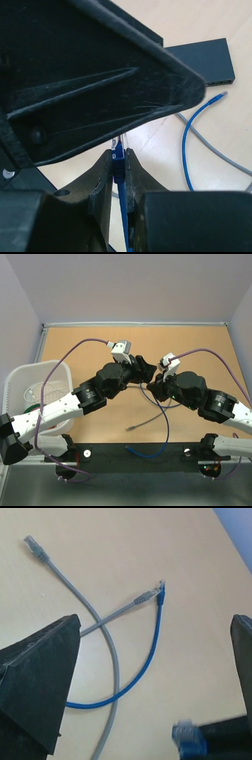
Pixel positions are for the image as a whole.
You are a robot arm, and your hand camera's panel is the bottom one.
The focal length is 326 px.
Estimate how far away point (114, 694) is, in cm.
43.9
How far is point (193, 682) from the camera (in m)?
0.52
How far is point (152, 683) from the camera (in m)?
0.48
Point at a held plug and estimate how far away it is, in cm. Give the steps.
Position in the image: (190, 739)
Endpoints: (176, 744), (202, 733)
Span in pixels = sqrt((202 - 176)^2 + (744 - 733)^2) = 28 px
True span ≈ 1.3 cm
Distance = focal length * true span / span in pixels = 326 * 1.3 / 28 = 15.1 cm
